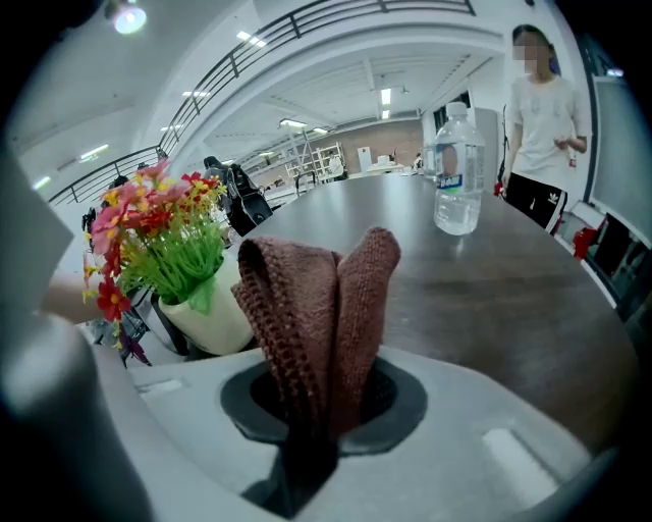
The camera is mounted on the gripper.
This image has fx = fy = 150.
Input: Give me the range from the camera to the spot at (462, 174). Report lengths in cm.
Output: approx. 14.7 centimeters
Input: More than 9 centimeters between the camera and the spot at (443, 153)? True or false?
Output: true
Input: Distance of the spot at (443, 153) relative to the spot at (462, 174)? Report lengths in cm.
Output: approx. 4.2 centimeters
